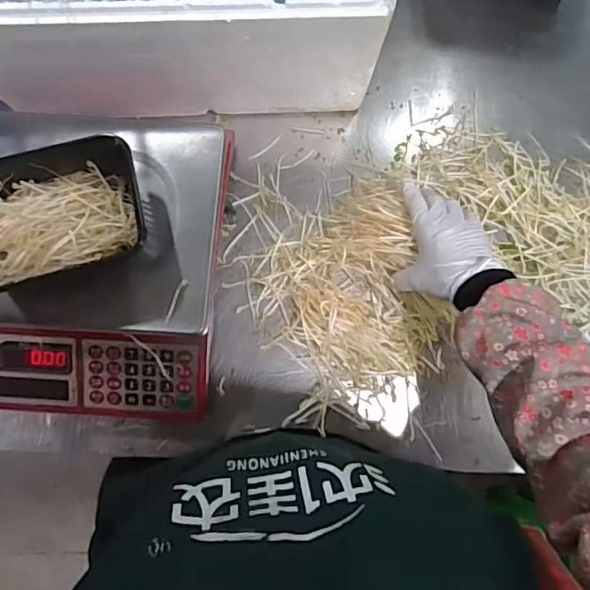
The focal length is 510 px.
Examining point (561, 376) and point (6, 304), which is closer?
point (561, 376)

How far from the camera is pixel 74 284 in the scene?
510 mm

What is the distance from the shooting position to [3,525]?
1.356m

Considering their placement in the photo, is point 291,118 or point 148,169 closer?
point 148,169

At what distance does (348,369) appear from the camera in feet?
1.954

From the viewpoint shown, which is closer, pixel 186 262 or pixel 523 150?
pixel 186 262

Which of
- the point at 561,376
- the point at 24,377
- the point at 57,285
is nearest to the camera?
the point at 561,376

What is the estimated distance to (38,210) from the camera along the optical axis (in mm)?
475

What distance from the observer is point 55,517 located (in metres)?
1.424

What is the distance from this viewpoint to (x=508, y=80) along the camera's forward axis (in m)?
0.660

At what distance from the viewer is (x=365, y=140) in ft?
2.086

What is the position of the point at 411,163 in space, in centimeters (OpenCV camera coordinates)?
(15.0, -17.0, 62.8)

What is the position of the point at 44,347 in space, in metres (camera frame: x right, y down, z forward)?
(-0.253, 0.047, 0.544)

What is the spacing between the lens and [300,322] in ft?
1.979

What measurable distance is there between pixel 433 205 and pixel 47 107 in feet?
1.582

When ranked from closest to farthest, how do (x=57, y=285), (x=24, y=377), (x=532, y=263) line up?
(x=57, y=285)
(x=24, y=377)
(x=532, y=263)

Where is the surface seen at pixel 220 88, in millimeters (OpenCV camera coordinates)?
(-89, -247, 571)

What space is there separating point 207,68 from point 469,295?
366 millimetres

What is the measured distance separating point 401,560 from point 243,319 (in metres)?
0.351

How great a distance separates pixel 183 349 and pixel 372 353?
20.1cm

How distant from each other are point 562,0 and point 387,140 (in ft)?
1.152

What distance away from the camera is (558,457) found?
1.341ft

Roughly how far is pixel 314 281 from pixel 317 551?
33.7 cm
